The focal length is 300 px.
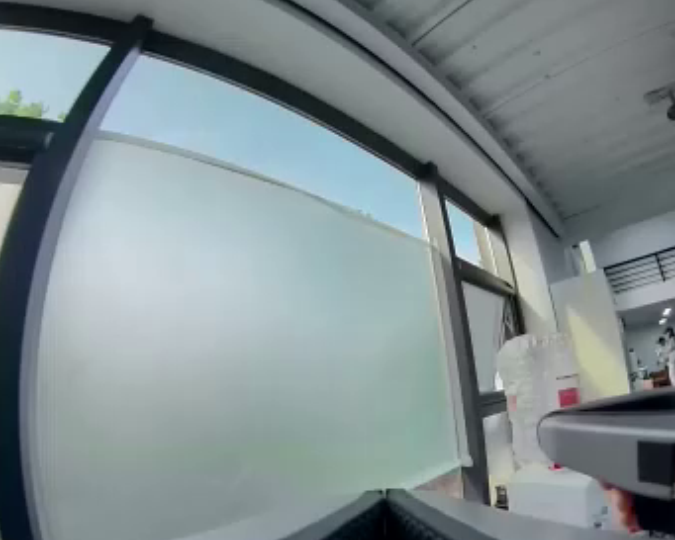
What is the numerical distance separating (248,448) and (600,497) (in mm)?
1105

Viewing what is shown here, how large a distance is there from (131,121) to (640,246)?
374.2cm

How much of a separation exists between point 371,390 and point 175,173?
102.8 centimetres

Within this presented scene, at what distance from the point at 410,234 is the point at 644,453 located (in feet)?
5.101

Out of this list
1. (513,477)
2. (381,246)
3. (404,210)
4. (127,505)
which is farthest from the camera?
(404,210)

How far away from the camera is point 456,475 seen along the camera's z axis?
1.159 m

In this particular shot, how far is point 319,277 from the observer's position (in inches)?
44.64

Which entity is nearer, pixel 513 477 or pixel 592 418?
pixel 592 418

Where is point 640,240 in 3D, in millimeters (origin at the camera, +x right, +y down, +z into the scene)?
(2855, -475, 2105)

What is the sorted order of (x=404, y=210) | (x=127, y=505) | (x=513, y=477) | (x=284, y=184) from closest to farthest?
(x=127, y=505) → (x=513, y=477) → (x=284, y=184) → (x=404, y=210)

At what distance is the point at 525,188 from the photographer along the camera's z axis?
2180 millimetres

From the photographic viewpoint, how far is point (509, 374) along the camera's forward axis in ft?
2.831

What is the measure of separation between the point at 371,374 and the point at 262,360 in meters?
0.437

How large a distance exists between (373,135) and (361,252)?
764 millimetres

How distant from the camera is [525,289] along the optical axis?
2.007m

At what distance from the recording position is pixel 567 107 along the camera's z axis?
1669 mm

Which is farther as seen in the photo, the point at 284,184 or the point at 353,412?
the point at 284,184

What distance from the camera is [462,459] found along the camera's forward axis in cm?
115.9

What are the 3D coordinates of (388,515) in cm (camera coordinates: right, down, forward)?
(1.6, 8.1, 7.7)

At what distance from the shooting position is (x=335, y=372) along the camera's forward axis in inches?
39.61

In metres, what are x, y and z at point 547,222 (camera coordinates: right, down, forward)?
(2.024, -0.563, 2.585)

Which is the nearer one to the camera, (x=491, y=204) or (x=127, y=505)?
(x=127, y=505)

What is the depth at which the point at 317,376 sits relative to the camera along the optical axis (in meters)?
0.961
